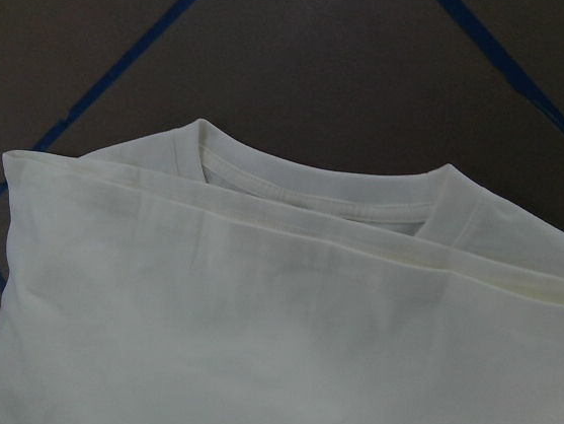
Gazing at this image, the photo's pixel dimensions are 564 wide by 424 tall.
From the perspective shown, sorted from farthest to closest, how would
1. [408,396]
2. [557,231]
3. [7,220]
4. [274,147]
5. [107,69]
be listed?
[7,220] → [107,69] → [274,147] → [408,396] → [557,231]

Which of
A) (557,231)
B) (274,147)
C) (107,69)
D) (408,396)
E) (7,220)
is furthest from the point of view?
(7,220)

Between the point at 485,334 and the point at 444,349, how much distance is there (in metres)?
0.025

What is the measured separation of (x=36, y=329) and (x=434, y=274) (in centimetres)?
30.3

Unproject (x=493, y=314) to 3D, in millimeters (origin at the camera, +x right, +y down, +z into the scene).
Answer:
(121, 59, 274)

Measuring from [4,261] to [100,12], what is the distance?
21.6 centimetres

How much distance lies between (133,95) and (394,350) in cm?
25.5

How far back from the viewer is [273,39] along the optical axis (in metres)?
0.314

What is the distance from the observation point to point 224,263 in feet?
1.058

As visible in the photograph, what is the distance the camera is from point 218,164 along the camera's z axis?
324 mm

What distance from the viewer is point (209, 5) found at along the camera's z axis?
0.328 m

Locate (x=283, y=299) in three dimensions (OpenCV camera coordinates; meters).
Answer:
(0.001, 0.058, 0.311)

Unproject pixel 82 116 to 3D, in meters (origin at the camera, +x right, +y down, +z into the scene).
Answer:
(-0.155, -0.075, 0.359)

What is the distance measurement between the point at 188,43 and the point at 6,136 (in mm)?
179

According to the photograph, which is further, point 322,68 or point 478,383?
point 322,68

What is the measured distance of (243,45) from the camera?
320 millimetres

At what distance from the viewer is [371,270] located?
293mm

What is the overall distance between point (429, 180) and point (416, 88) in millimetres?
56

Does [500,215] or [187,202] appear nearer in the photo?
[500,215]

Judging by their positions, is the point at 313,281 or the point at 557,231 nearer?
the point at 557,231

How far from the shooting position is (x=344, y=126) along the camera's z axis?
0.300m

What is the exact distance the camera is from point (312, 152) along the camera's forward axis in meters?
0.306

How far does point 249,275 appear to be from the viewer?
317 millimetres
